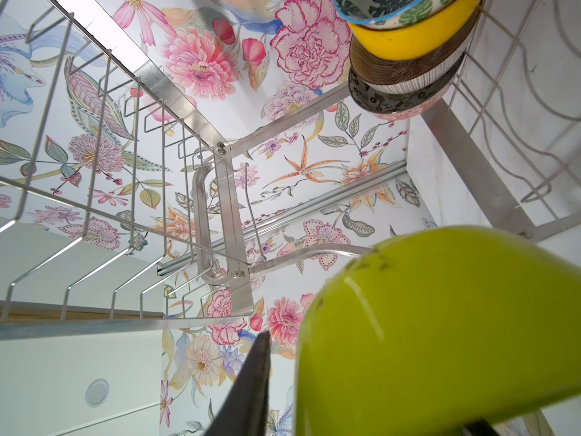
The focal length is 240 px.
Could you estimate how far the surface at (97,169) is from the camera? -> 0.512 m
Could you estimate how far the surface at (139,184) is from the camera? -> 0.572 m
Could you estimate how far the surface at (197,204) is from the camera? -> 0.373 m
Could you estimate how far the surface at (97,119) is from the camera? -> 0.426 m
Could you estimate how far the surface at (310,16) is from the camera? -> 0.363 m
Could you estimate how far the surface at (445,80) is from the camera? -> 0.224 m
